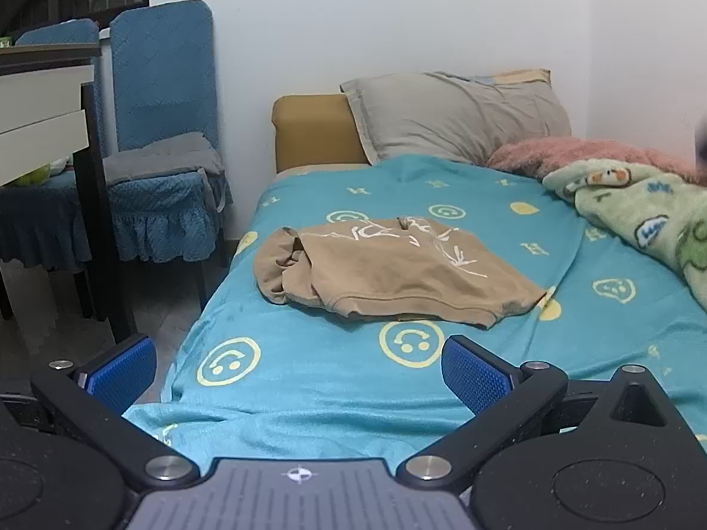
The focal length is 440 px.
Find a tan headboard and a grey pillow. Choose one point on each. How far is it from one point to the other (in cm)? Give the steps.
Tan headboard: pixel (314, 124), depth ≈ 128.2 cm
Grey pillow: pixel (433, 113), depth ≈ 117.6 cm
Difference in the image plane ≈ 33.2 cm
Depth difference = 128.2 - 117.6 = 10.6 cm
Distance = √(difference in the image plane² + depth difference²) = √(33.2² + 10.6²) = 34.9 cm
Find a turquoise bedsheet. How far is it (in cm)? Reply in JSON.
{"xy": [261, 379], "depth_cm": 42.2}
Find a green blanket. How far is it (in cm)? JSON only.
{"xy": [668, 226], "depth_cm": 58.6}
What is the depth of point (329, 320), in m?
0.516
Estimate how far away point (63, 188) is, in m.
1.073
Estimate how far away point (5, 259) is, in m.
1.149
